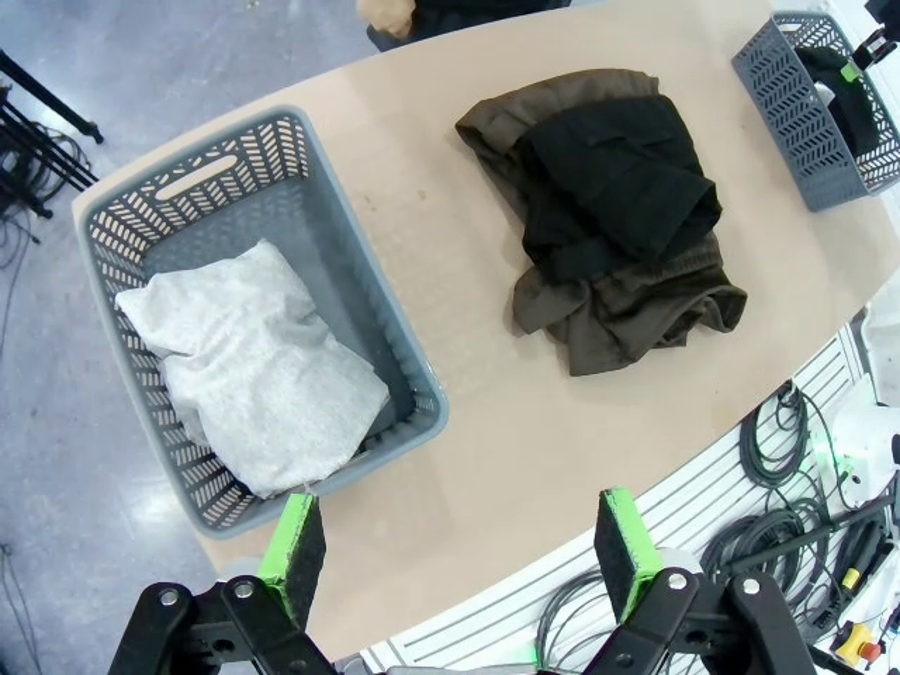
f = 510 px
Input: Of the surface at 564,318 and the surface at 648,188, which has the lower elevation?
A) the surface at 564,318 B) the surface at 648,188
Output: A) the surface at 564,318
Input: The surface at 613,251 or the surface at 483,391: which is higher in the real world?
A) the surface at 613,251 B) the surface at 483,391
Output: A) the surface at 613,251
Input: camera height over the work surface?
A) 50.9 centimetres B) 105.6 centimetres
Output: A) 50.9 centimetres
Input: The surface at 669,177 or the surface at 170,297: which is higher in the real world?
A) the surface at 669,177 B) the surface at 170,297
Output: A) the surface at 669,177
